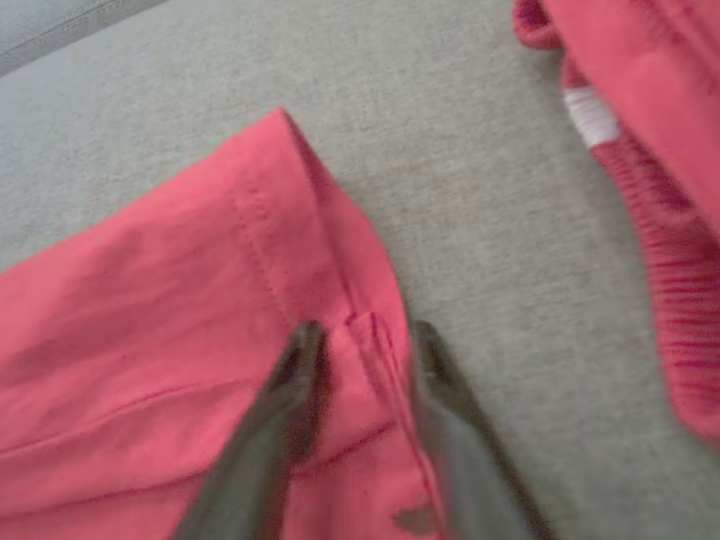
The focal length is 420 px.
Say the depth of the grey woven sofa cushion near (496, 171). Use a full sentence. The estimated depth of the grey woven sofa cushion near (496, 171) from the camera is 117 mm.
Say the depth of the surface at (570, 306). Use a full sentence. The estimated depth of the surface at (570, 306) from the camera is 95 mm.
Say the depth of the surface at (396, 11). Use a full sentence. The estimated depth of the surface at (396, 11) from the camera is 167 mm.
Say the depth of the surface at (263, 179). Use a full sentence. The estimated depth of the surface at (263, 179) from the camera is 110 mm.
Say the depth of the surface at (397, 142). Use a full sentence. The estimated depth of the surface at (397, 142) from the camera is 130 mm.
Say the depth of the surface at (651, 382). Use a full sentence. The estimated depth of the surface at (651, 382) from the camera is 84 mm.
